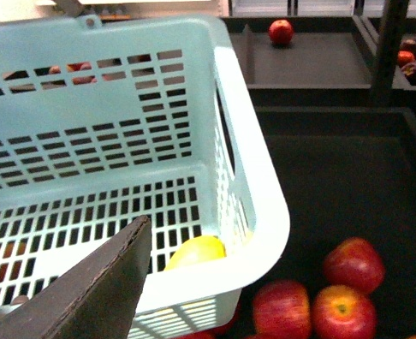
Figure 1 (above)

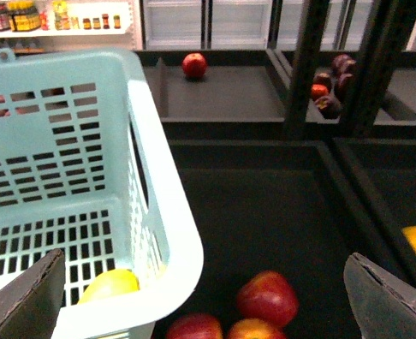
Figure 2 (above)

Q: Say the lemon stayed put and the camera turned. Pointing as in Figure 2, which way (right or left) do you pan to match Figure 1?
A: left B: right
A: A
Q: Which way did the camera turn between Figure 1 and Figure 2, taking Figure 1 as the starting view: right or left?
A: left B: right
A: B
